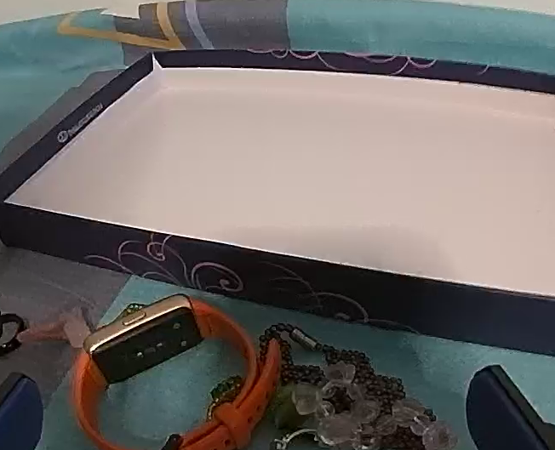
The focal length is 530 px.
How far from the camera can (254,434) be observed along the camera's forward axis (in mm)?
165

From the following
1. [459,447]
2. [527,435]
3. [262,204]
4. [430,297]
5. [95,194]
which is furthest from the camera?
[95,194]

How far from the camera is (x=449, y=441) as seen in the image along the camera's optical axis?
0.145 meters

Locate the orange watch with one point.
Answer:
(176,392)

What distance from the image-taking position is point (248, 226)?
24.6 centimetres

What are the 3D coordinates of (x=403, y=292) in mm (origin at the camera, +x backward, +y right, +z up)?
(-180, 45, -24)

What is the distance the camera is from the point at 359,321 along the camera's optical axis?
0.195 meters

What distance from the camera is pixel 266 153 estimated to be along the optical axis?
0.293 m

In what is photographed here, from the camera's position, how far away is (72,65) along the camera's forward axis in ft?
1.562

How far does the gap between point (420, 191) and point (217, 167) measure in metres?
0.111

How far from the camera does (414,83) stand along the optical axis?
0.319m

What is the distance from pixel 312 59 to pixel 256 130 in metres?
0.068

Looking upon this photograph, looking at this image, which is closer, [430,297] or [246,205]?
[430,297]

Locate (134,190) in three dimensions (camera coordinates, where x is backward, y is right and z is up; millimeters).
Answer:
(-279, -78, 19)

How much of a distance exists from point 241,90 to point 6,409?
301mm

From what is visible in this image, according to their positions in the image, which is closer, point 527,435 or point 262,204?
point 527,435

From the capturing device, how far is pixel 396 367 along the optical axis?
18.0 centimetres

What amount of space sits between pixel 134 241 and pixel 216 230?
0.147ft
